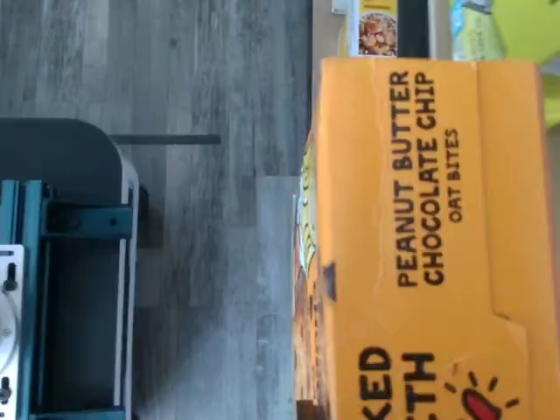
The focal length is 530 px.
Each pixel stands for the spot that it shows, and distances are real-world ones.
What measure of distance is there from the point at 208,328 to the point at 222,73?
491mm

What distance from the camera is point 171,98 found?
1.028 m

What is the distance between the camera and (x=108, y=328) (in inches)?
24.90

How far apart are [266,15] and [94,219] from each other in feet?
2.047

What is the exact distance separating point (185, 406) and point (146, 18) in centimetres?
74.4

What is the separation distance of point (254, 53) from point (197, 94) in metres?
0.141

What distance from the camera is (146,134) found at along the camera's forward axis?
101.4 centimetres

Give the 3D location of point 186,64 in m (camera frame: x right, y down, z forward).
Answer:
(-0.198, -0.305, 1.041)

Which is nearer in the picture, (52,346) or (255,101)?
(52,346)

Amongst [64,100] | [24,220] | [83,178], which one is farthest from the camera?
[64,100]

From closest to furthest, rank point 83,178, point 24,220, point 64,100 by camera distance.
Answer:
point 24,220 → point 83,178 → point 64,100

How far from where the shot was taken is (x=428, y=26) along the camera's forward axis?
307mm

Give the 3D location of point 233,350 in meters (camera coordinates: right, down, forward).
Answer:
(-0.098, 0.235, 0.949)

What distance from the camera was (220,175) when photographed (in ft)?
3.296

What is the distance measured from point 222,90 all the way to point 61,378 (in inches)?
24.35

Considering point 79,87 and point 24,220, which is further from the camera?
point 79,87

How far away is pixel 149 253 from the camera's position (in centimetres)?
97.5

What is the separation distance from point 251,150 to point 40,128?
1.393 feet

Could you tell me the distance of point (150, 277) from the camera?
3.173 feet

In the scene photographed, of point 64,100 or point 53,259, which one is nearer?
point 53,259

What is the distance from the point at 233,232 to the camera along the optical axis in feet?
3.238

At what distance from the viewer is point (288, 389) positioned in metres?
0.941

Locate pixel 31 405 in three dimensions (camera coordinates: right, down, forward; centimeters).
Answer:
(-27.3, 19.9, 56.7)
